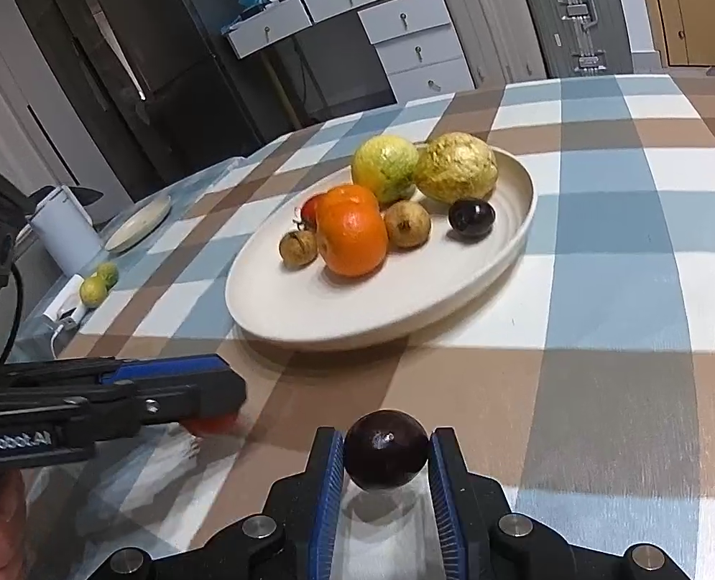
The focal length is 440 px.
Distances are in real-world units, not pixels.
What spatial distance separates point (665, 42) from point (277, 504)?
9.841 ft

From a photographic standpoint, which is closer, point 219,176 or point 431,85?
point 219,176

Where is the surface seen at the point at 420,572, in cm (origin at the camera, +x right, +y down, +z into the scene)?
(2.1, 9.9, 13.2)

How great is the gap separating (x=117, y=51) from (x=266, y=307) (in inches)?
119.86

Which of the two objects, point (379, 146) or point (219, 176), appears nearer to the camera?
point (379, 146)

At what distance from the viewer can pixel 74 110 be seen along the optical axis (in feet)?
9.306

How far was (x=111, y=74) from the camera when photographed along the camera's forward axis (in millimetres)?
2477

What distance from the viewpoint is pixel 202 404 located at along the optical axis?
0.581ft

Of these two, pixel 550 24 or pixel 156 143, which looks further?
pixel 156 143

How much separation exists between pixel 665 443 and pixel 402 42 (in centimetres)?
208.2

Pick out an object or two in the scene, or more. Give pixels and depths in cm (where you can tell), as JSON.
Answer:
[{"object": "cream plate", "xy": [363, 312]}, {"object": "kettle", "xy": [65, 227], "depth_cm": 107.2}, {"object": "dark plum", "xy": [386, 450], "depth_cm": 11.5}]

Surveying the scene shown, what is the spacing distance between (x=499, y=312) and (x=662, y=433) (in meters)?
0.103

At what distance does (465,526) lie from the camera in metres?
0.071

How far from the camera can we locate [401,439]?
0.117 meters

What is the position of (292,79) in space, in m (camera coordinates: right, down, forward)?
(-0.428, -1.370, 2.608)

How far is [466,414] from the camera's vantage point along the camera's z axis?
17.8 centimetres

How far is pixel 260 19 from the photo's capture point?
1.896m

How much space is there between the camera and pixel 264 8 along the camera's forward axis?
193.9cm
